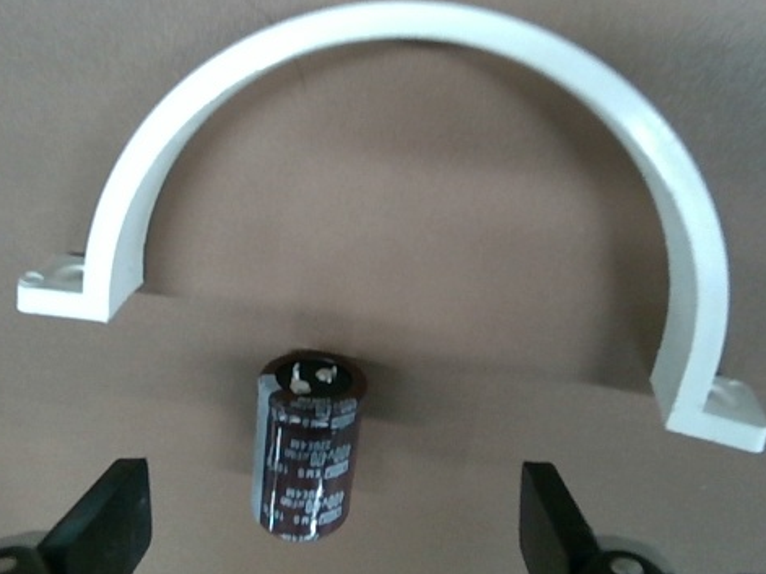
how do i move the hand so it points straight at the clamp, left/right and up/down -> right: 1.6 cm; up: 11.4 cm
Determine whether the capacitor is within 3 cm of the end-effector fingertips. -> yes
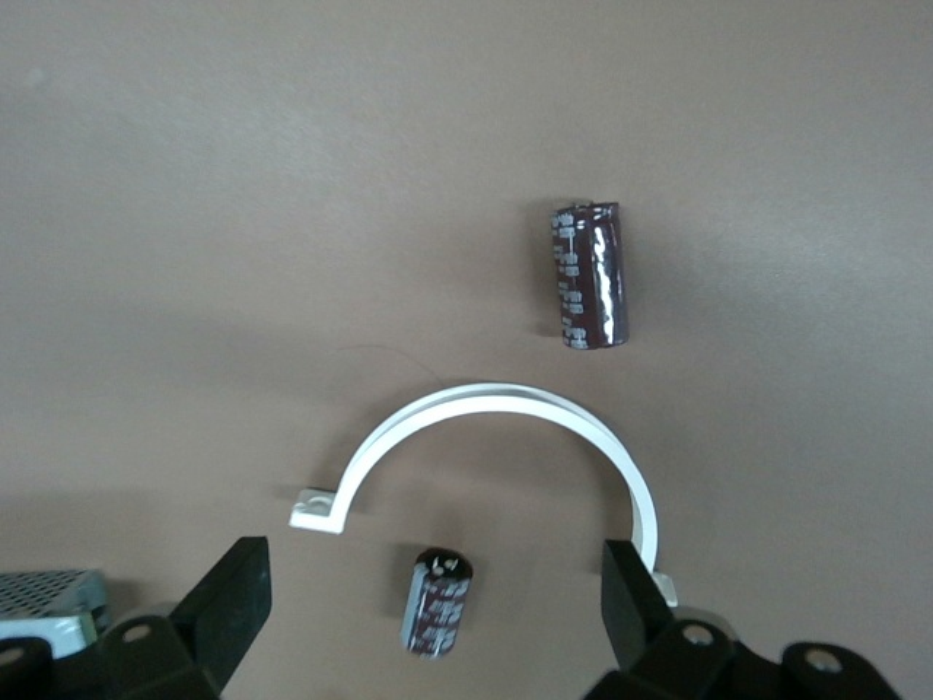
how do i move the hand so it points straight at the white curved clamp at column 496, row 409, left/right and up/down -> right: 2.2 cm; up: 2.9 cm
